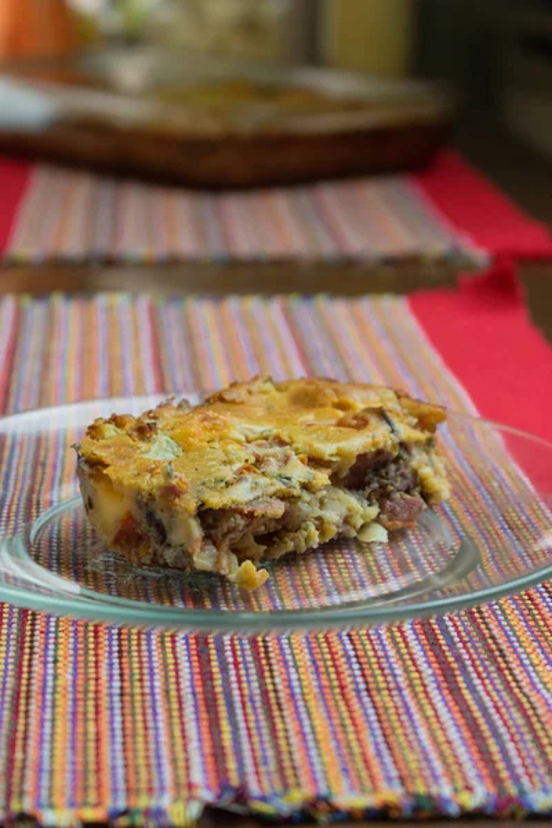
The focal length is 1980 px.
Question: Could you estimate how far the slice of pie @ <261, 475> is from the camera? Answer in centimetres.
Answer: 62.6

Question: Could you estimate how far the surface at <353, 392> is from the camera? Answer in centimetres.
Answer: 69.3

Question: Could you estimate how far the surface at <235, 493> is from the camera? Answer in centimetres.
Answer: 61.2

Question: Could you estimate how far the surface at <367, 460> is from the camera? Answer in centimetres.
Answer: 65.5

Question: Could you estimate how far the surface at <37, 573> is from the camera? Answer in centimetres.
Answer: 61.3

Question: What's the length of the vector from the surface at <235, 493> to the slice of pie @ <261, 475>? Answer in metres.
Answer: 0.016

